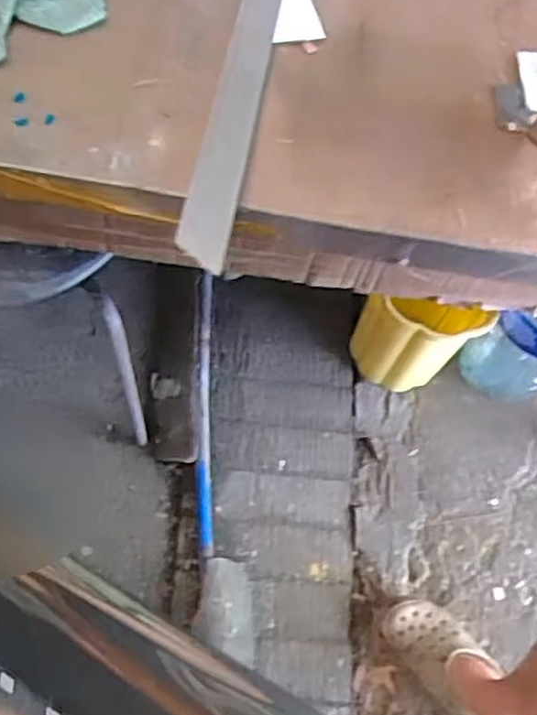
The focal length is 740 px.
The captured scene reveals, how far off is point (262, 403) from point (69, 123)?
2.653 feet

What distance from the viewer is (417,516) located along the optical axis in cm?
130.4

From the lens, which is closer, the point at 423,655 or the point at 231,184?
the point at 231,184

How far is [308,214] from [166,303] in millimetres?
793

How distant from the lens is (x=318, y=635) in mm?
1188

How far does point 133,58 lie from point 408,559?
0.927 metres

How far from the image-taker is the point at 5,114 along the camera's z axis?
0.595 meters

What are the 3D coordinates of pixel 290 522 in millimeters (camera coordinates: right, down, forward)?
(34, 277, 1260)

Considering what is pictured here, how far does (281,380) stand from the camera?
137.3 cm

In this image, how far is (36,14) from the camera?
0.647 m

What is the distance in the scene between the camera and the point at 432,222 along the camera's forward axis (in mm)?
601

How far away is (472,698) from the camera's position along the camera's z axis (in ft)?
3.678

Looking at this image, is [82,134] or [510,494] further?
[510,494]

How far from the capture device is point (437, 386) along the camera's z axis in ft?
4.632

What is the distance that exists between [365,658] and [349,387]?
0.465 meters

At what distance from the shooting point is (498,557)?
4.227ft

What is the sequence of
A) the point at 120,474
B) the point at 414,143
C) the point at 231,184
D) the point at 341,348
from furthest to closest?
the point at 341,348 > the point at 120,474 > the point at 414,143 > the point at 231,184

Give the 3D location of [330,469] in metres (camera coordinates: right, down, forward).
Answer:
(0.107, 0.196, 1.318)

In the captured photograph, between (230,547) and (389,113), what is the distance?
78.2 cm

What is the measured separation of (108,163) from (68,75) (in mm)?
102

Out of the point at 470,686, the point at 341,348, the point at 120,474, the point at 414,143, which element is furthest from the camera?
the point at 341,348

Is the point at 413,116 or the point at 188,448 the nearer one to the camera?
the point at 413,116

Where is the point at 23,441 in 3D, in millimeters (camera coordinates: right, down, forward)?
(-431, 148, 1279)
